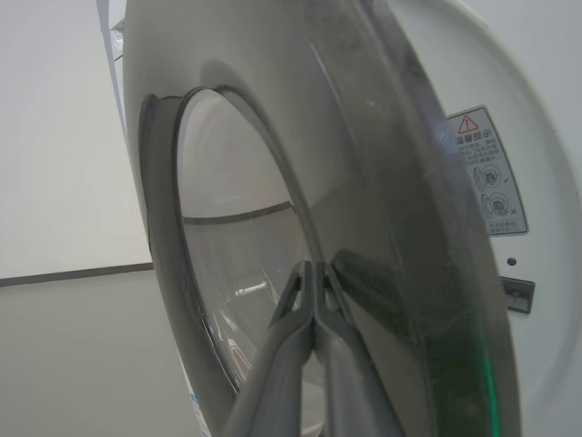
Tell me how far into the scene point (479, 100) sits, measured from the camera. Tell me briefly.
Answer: The range from the camera to point (479, 100) is 15.9 centimetres.
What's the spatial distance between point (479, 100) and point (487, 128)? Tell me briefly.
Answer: Measured in 3D, the distance from point (479, 100) to point (487, 128) is 1.5 centimetres.
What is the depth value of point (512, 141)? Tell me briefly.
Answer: The estimated depth of point (512, 141) from the camera is 15.4 centimetres.
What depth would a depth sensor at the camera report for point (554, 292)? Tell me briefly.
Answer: Point (554, 292) appears at a camera distance of 15.9 centimetres.
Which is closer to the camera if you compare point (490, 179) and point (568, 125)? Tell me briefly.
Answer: Of point (490, 179) and point (568, 125), the shallower in depth is point (568, 125).
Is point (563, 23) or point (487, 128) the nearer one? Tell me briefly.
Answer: Looking at point (563, 23) and point (487, 128), the camera sits closer to point (563, 23).
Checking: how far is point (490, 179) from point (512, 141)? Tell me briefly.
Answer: A straight line from point (490, 179) to point (512, 141) would be 2.3 centimetres long.
